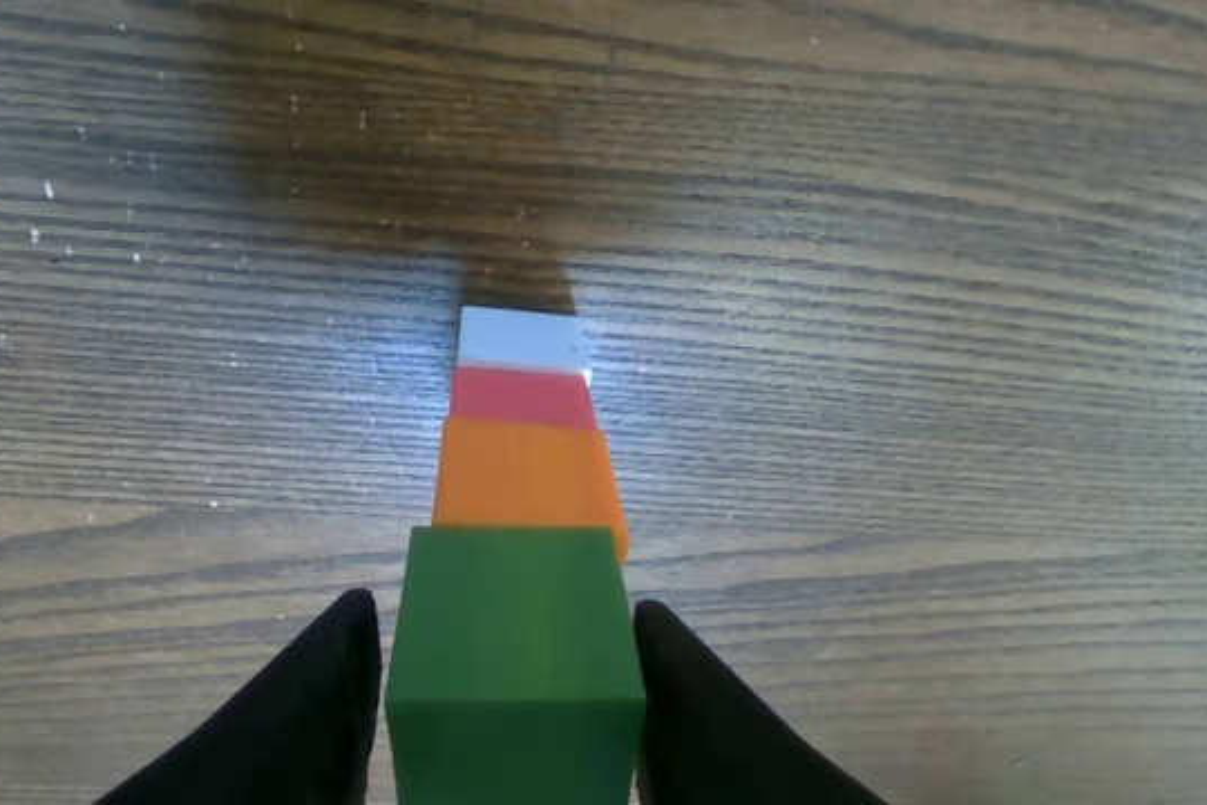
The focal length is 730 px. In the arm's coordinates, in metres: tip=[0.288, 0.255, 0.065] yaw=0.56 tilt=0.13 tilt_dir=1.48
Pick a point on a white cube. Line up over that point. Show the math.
White cube: at (521, 341)
Where the gripper would land: (507, 627)
Offset right in the image ≈ 0.004 m
Offset up in the image ≈ 0.013 m
Image right, in the arm's axes = (cos(yaw), sin(yaw)) = (cos(0.56), sin(0.56)) = (0.847, 0.531)
Image up, in the arm's axes = (-sin(yaw), cos(yaw)) = (-0.531, 0.847)
Move = offset right × image right + offset up × image up = 0.004 × (0.847, 0.531) + 0.013 × (-0.531, 0.847) = (-0.004, 0.013) m
Target = tip + move = (0.288, 0.255) + (-0.004, 0.013) = (0.284, 0.268) m
Distance to move = √((-0.004)² + 0.013²) = 0.014 m
Lined up to begin with (within 0.02 m)? 0.014 < 0.02, so yes
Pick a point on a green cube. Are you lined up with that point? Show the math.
Green cube: at (515, 685)
Where the gripper would land: (507, 627)
Offset right in the image ≈ 0.001 m
Offset up in the image ≈ 0.013 m (as if seen from straight overhead; perspective puts the point's pixel below the landing spot)
Image right, in the arm's axes = (cos(yaw), sin(yaw)) = (cos(0.56), sin(0.56)) = (0.847, 0.531)
Image up, in the arm's axes = (-sin(yaw), cos(yaw)) = (-0.531, 0.847)
Move = offset right × image right + offset up × image up = 0.001 × (0.847, 0.531) + 0.013 × (-0.531, 0.847) = (-0.006, 0.012) m
Target = tip + move = (0.288, 0.255) + (-0.006, 0.012) = (0.282, 0.267) m
Distance to move = √((-0.006)² + 0.012²) = 0.013 m
Lined up (within 0.02 m)? 0.013 < 0.02, so yes
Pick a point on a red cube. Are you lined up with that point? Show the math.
Red cube: at (521, 396)
Where the gripper would land: (507, 627)
Offset right in the image ≈ 0.004 m
Offset up in the image ≈ 0.013 m
Image right, in the arm's axes = (cos(yaw), sin(yaw)) = (cos(0.56), sin(0.56)) = (0.847, 0.531)
Image up, in the arm's axes = (-sin(yaw), cos(yaw)) = (-0.531, 0.847)
Move = offset right × image right + offset up × image up = 0.004 × (0.847, 0.531) + 0.013 × (-0.531, 0.847) = (-0.004, 0.013) m
Target = tip + move = (0.288, 0.255) + (-0.004, 0.013) = (0.284, 0.268) m
Distance to move = √((-0.004)² + 0.013²) = 0.014 m
Lined up (within 0.02 m)? 0.014 < 0.02, so yes
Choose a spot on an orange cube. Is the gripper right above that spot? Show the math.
Orange cube: at (528, 481)
Where the gripper would land: (507, 627)
Offset right in the image ≈ 0.004 m
Offset up in the image ≈ 0.013 m
Image right, in the arm's axes = (cos(yaw), sin(yaw)) = (cos(0.56), sin(0.56)) = (0.847, 0.531)
Image up, in the arm's axes = (-sin(yaw), cos(yaw)) = (-0.531, 0.847)
Move = offset right × image right + offset up × image up = 0.004 × (0.847, 0.531) + 0.013 × (-0.531, 0.847) = (-0.004, 0.013) m
Target = tip + move = (0.288, 0.255) + (-0.004, 0.013) = (0.284, 0.268) m
Distance to move = √((-0.004)² + 0.013²) = 0.014 m
Lined up (within 0.02 m)? 0.014 < 0.02, so yes
